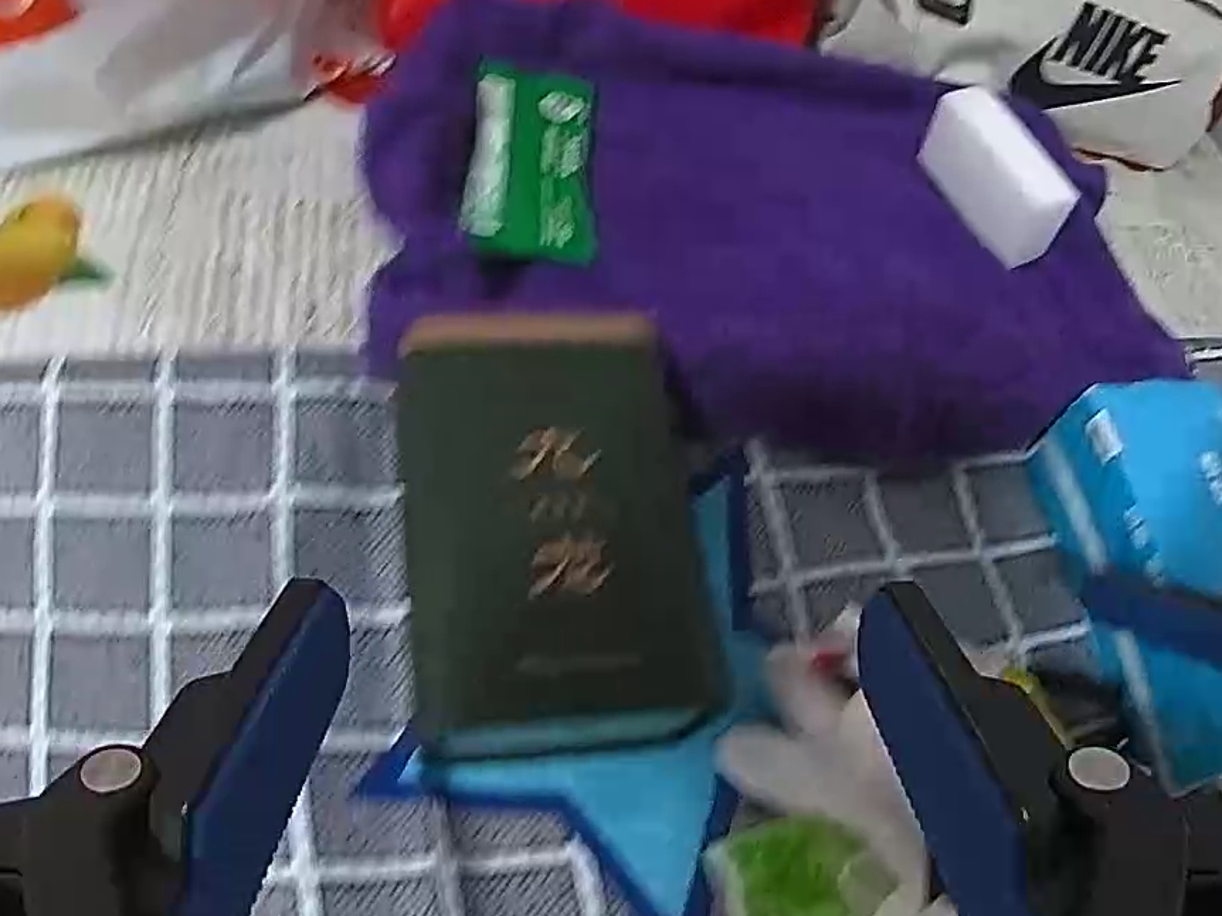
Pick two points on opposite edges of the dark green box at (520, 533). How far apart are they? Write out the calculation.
Real size ≈ 7.7 cm
Edges: (405, 543), (696, 520)
Size in pixels = √((696 - 405)² + (543 - 520)²) = 292 px
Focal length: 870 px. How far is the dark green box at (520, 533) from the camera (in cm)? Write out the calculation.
Distance = focal length × real size / size in pixels = 870 × 7.7 / 292 = 22.9 cm
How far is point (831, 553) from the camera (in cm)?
29.7
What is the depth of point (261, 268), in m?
0.333
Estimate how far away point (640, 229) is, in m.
0.370
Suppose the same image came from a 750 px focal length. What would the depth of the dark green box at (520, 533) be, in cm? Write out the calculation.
Distance = focal length × real size / size in pixels = 750 × 7.7 / 292 = 19.8 cm
